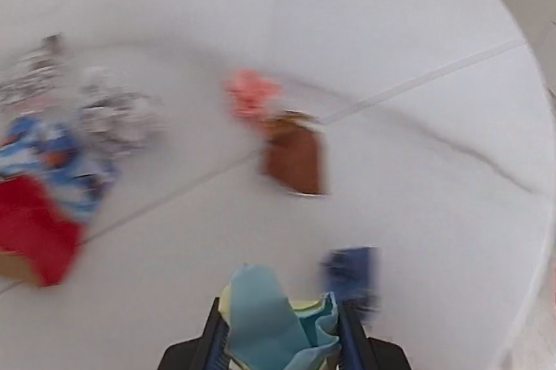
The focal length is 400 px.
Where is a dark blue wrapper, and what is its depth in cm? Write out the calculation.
Location: (350, 274)
Opposite edges: (324, 283), (374, 284)
Size in pixels = sqrt((374 - 324)^2 + (284 - 283)^2) = 50 px
Real size ≈ 3.3 cm
Depth = focal length * real size / size in pixels = 400 * 3.3 / 50 = 26.4 cm
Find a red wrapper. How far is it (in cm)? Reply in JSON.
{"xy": [28, 232], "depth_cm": 22.9}
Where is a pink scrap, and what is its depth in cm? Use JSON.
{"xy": [250, 93], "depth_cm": 30.1}
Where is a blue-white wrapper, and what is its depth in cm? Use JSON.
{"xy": [55, 155], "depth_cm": 23.2}
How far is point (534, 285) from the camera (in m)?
0.289
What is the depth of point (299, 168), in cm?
28.6
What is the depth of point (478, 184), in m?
0.322
